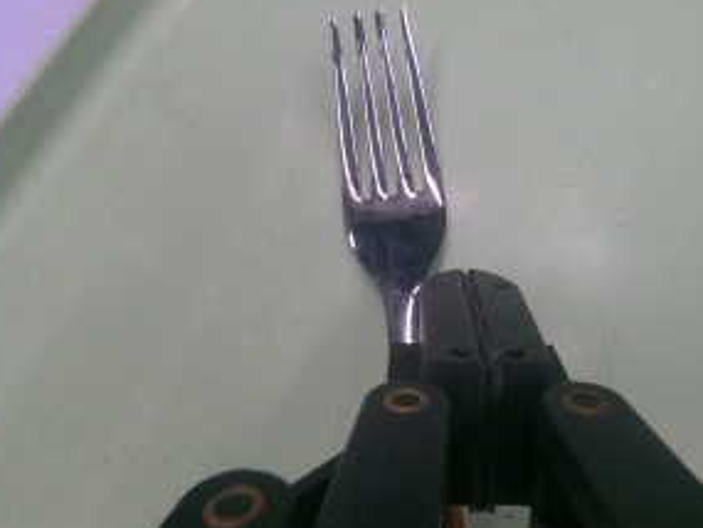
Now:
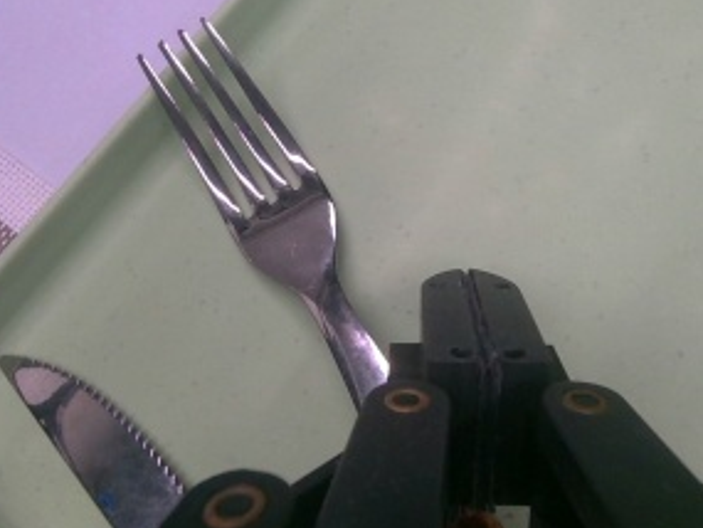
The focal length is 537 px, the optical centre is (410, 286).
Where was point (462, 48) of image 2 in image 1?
[213, 174]
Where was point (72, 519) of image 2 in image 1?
out of view
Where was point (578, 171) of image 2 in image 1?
[323, 291]
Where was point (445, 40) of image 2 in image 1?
[196, 168]
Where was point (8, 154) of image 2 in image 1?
out of view
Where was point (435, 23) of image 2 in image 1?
[186, 150]
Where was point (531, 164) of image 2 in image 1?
[279, 288]
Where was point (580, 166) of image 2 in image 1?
[325, 285]
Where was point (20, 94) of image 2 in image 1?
out of view
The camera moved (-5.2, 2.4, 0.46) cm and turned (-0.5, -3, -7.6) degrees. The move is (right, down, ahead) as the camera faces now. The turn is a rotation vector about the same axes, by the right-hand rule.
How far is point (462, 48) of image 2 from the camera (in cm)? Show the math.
Match in image 1: (213, 174)
Lens distortion: small
With the camera's turn undone = (213, 174) rotated by (0.5, 3, 7.6) degrees = (260, 148)
Parallax in x = 260 - 462 = -202 px
Pixels from centre = 260 - 410 = -150 px
Depth = (focal length * move right - pixels from centre * move ahead) / parallax = (537 * (-5.2) - (-150) * 0.46) / (-202) = (-2792.4 - (-69)) / (-202) = -2723.4 / (-202) = 13.5 cm
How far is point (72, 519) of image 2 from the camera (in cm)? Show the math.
Match in image 1: out of view, so can't triangulate
Depth ~ 11.1 cm
